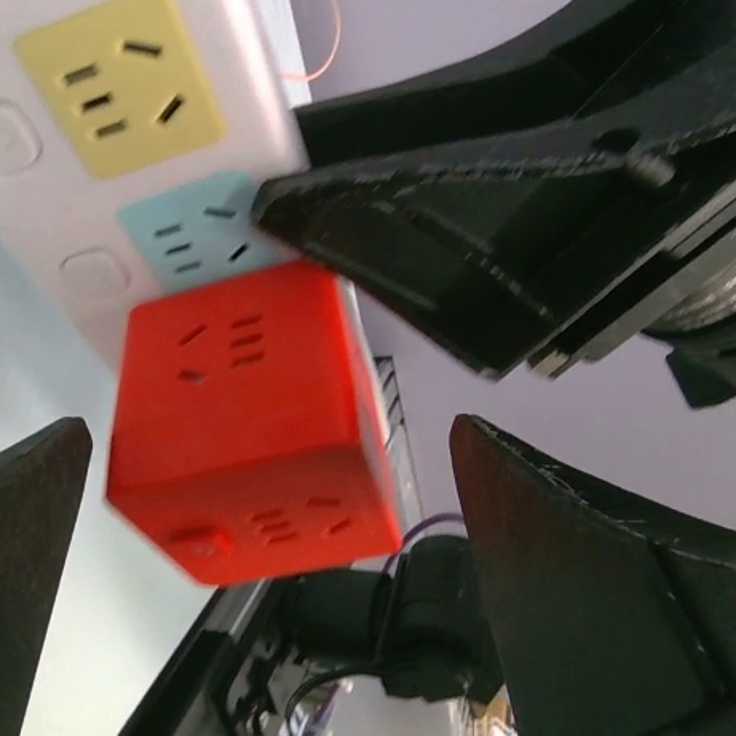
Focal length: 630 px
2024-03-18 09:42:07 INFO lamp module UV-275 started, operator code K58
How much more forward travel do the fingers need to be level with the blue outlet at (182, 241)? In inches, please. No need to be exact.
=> 2
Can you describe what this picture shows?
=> A close-up view shows dark gripper fingers around a red cube-shaped socket adapter beside a white power strip with yellow and blue outlets.
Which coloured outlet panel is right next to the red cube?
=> The blue outlet panel is right next to the red cube.
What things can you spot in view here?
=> I can see a white power strip with yellow and blue outlets, a red cube with socket holes, black gripper fingers, and some cables.
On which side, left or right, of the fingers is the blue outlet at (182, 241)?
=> left
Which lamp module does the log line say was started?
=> The log line says module UV-275 was started.
